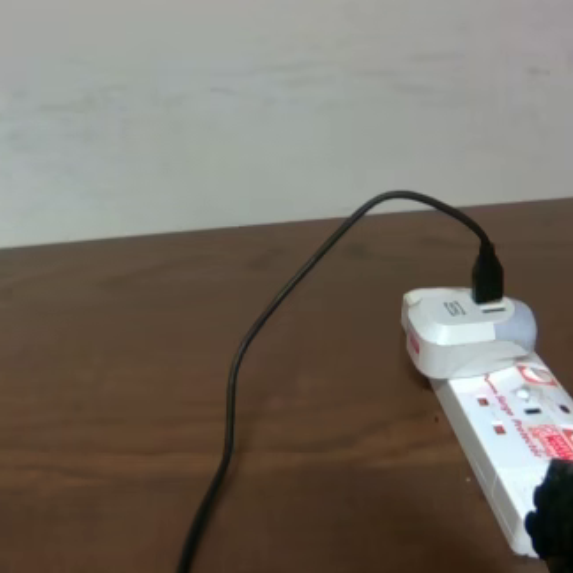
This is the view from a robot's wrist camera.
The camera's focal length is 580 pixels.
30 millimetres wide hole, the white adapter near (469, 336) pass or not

nope

